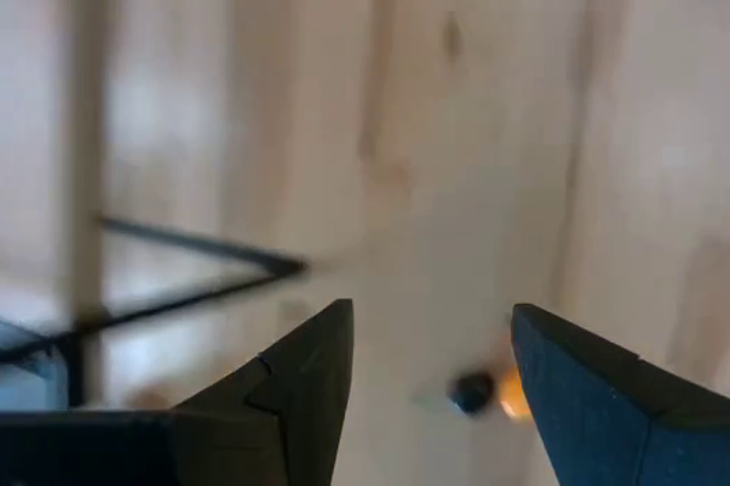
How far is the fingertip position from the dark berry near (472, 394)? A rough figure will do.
approx 14 centimeters
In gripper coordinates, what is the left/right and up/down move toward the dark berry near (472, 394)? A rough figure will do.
right 3 centimeters; down 10 centimeters
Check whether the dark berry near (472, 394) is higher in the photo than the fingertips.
no
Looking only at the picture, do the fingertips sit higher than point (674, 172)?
no
